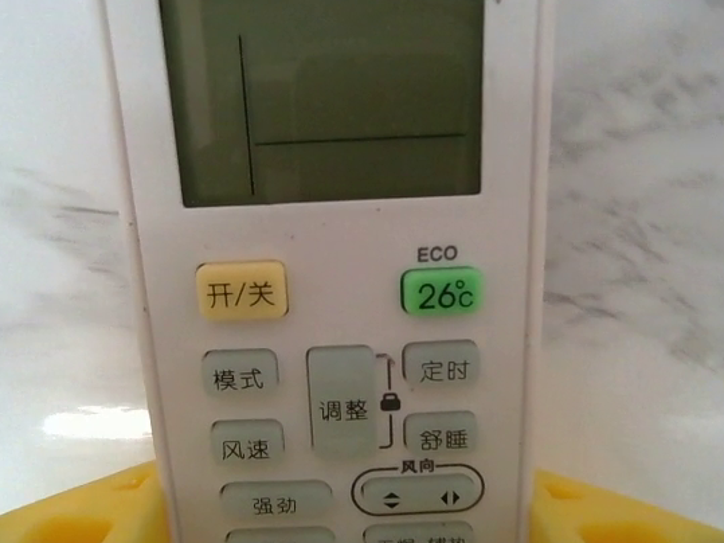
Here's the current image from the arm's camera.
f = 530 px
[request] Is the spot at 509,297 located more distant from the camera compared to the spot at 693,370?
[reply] no
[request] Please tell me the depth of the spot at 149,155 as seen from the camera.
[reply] about 6.1 centimetres
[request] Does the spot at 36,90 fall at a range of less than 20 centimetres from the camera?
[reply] yes
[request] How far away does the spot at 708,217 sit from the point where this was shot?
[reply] about 8.7 centimetres
